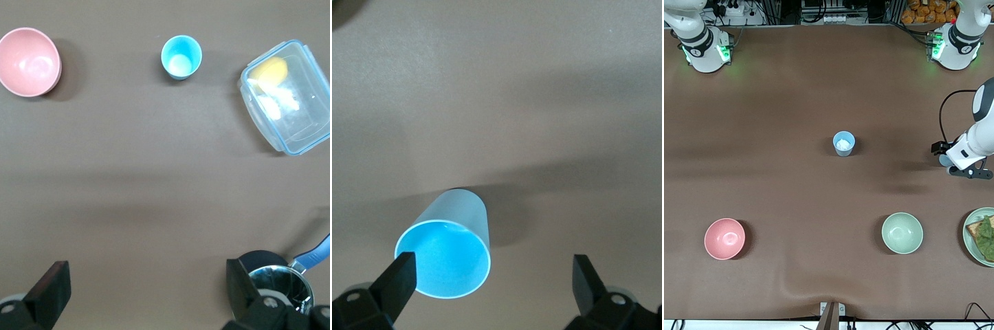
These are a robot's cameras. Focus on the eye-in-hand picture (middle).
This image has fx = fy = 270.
left or right from the fingertips to the blue cup near x=443, y=258 = Left
fingertip approach offset of the blue cup near x=443, y=258 = 3.8 inches
